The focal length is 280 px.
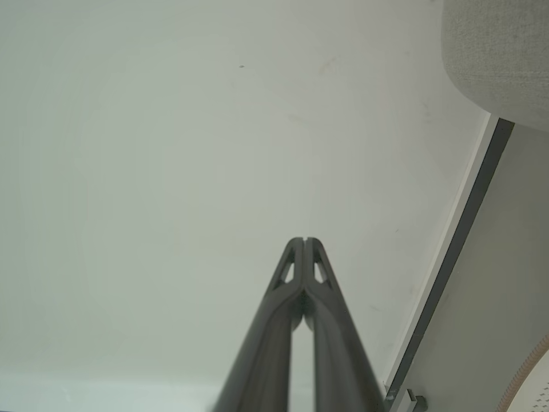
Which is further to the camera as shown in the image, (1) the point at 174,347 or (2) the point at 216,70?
(1) the point at 174,347

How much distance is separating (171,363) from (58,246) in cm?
50.4

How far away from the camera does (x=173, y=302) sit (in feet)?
2.681

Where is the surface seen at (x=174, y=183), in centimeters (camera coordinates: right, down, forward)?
(-22.3, -4.9, 66.3)

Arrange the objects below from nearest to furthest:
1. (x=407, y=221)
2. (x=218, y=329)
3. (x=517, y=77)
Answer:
(x=517, y=77) < (x=407, y=221) < (x=218, y=329)

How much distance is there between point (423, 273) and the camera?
74.0 centimetres

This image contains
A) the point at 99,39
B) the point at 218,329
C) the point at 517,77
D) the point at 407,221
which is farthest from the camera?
the point at 218,329

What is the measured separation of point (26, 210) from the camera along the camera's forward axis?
701 millimetres

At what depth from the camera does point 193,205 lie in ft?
2.244

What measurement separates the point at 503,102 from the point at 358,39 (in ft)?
1.137

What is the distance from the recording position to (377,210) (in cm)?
66.7

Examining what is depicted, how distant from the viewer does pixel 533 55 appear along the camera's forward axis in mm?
184

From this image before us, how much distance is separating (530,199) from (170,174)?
0.764 m

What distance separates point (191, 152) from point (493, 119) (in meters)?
0.648

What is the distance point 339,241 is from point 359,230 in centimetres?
6.0

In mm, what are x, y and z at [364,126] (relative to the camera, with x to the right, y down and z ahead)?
(189, -168, 587)

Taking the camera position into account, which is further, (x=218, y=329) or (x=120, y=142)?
(x=218, y=329)

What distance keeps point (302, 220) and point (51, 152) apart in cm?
55.9

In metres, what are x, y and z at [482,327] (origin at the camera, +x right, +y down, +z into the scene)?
(0.500, 0.291, 0.594)

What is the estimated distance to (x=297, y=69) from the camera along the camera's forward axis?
55.2 cm

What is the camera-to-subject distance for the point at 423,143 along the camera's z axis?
593mm

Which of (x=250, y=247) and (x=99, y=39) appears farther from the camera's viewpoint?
(x=250, y=247)

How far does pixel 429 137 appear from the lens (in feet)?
1.924
